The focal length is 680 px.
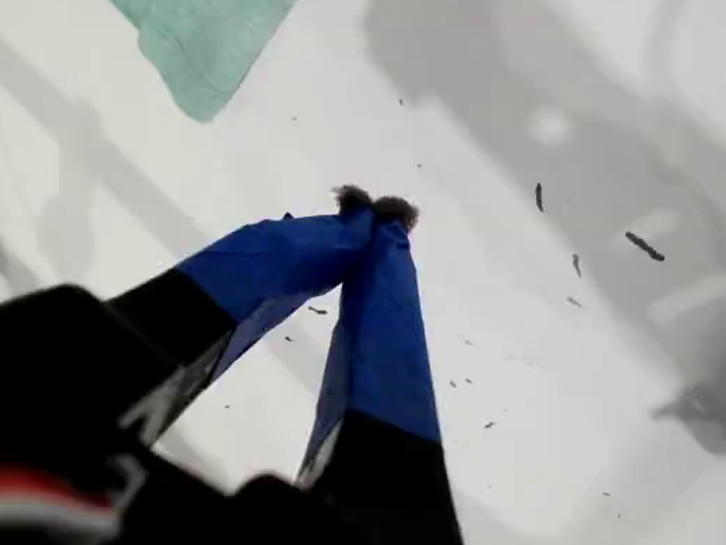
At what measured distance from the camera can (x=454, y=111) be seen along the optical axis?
26.2cm

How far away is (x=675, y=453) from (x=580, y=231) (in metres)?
0.10

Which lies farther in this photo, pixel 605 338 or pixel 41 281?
pixel 41 281

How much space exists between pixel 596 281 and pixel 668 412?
0.205 ft

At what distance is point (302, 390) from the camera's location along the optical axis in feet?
1.25

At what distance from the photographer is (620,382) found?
0.28 meters

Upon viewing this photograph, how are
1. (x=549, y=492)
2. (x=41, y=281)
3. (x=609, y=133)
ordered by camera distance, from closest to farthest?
(x=609, y=133)
(x=549, y=492)
(x=41, y=281)

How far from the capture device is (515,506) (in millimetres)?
340

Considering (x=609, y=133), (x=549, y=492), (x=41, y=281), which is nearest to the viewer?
(x=609, y=133)

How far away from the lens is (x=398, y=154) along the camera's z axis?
28.3 cm

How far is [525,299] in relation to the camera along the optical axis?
0.29m

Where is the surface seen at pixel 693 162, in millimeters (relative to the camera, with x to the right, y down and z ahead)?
(110, -37, 231)

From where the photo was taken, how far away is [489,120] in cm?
25.7

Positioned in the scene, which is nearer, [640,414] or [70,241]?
[640,414]

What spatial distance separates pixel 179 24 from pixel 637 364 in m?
0.24

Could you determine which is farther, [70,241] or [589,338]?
[70,241]

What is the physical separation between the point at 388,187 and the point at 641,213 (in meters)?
0.10

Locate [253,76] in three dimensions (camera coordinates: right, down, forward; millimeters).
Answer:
(-48, -86, 299)

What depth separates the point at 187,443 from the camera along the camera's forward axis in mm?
461

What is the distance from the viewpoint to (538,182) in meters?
0.26

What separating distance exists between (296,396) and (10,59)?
241 mm

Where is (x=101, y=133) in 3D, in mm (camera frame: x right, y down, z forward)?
(-140, -74, 364)

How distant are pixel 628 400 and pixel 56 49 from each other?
1.050 feet
